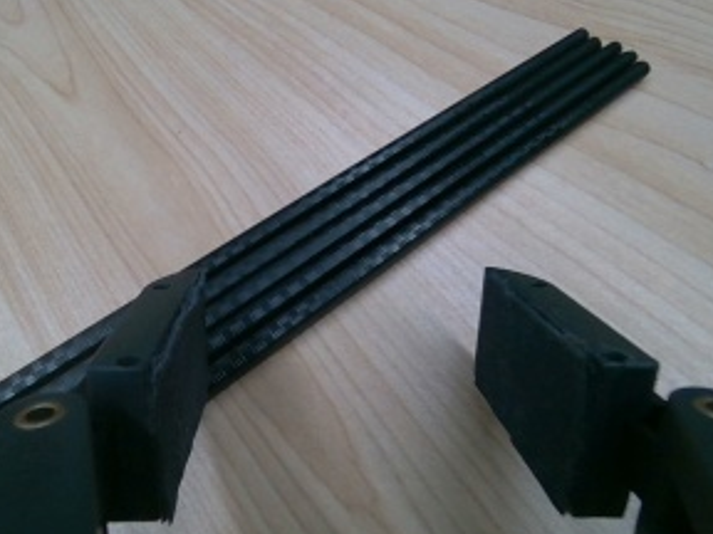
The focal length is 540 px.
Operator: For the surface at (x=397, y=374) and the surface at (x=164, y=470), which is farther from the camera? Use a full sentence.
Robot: Of the two, the surface at (x=397, y=374) and the surface at (x=164, y=470), the farther is the surface at (x=397, y=374).
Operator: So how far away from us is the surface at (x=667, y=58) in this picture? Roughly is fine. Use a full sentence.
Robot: In camera coordinates, the surface at (x=667, y=58) has a depth of 16 cm.
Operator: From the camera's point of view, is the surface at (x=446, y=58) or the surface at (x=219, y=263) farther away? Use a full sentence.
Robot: In this photo, of the surface at (x=219, y=263) and the surface at (x=446, y=58), the more distant one is the surface at (x=446, y=58).
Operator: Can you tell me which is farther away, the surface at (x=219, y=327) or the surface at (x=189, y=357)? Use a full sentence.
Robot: Out of the surface at (x=219, y=327) and the surface at (x=189, y=357), the one further from the camera is the surface at (x=219, y=327).
